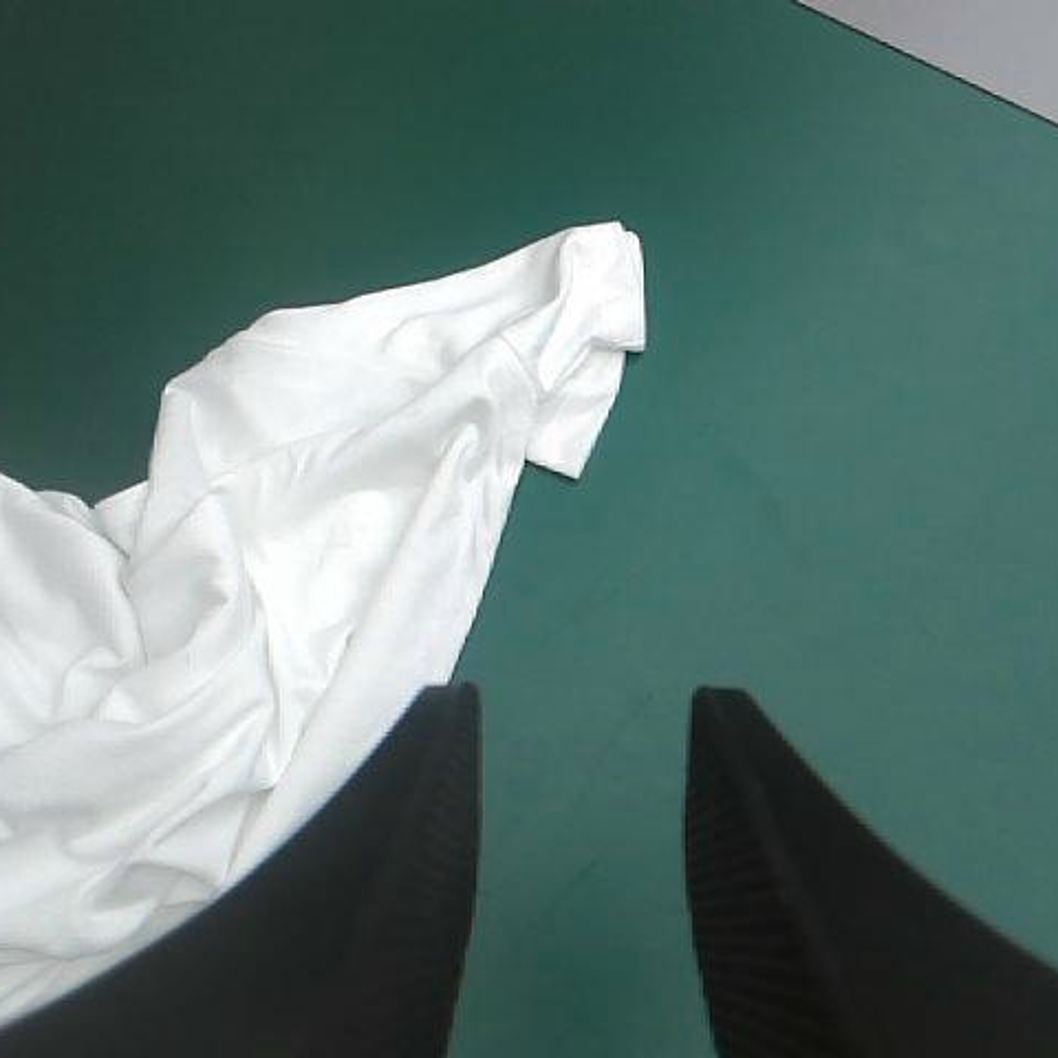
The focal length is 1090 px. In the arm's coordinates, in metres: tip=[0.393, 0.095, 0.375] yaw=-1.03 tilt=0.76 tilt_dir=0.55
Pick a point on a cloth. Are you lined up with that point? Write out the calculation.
Cloth: at (124, 688)
Going straight down, the gripper lands at: (575, 886)
Gap right in the image: about -0.156 m
Gap up in the image: about 0.060 m
Image right, in the arm's axes = (cos(yaw), sin(yaw)) = (cos(-1.03), sin(-1.03)) = (0.515, -0.857)
Image up, in the arm's axes = (-sin(yaw), cos(yaw)) = (0.857, 0.515)
Move = gap right * image right + gap up * image up = -0.156 * (0.515, -0.857) + 0.060 * (0.857, 0.515) = (-0.029, 0.165) m
Goal = tip + move = (0.393, 0.095) + (-0.029, 0.165) = (0.364, 0.260) m
Length of the move = sqrt((-0.029)^2 + 0.165^2) = 0.168 m
Lined up (within 0.02 m)? 0.168 >= 0.02, so no
